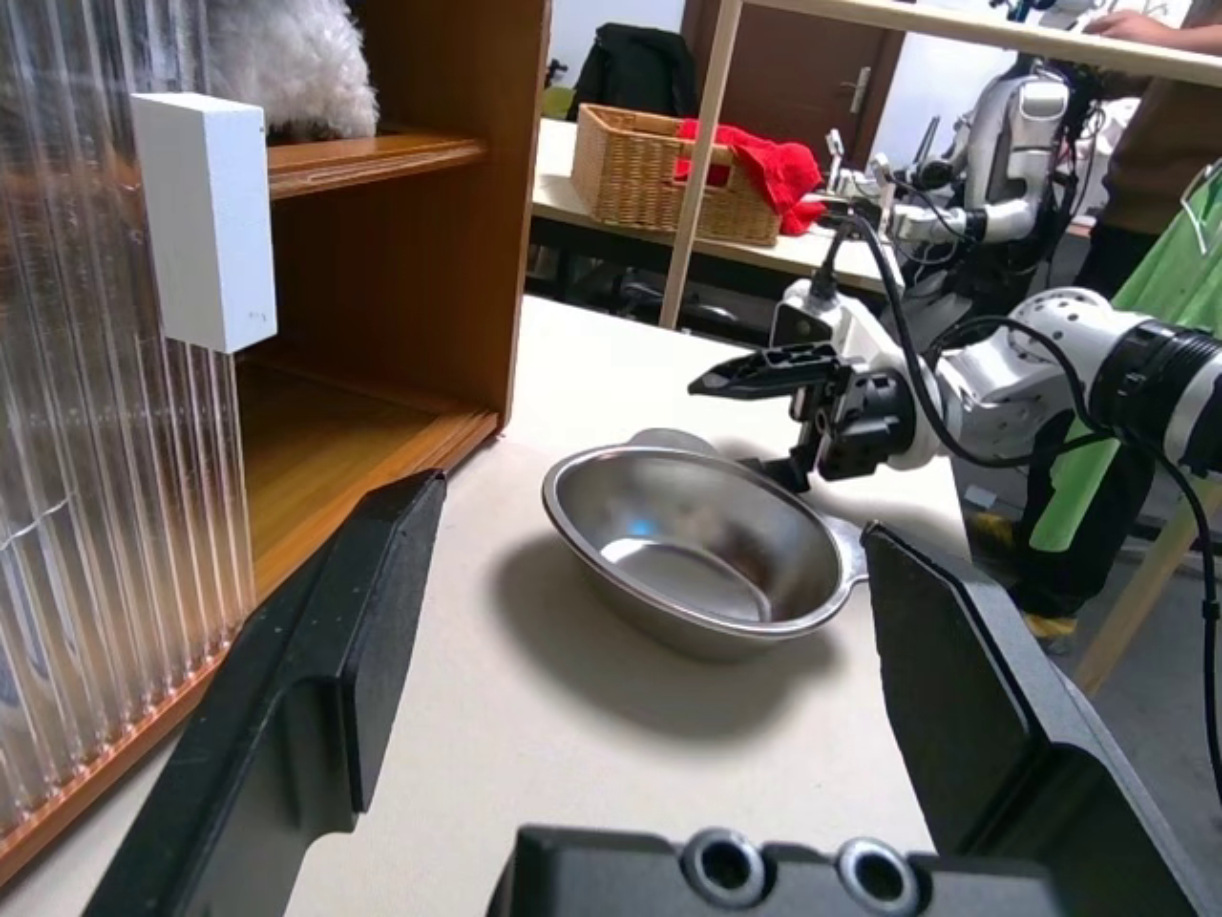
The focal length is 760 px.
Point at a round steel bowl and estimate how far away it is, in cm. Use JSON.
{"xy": [711, 558], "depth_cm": 40.6}
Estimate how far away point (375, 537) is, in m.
0.08
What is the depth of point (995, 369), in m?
0.41
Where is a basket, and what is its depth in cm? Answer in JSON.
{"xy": [625, 157], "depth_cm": 126.2}
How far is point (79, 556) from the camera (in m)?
0.19
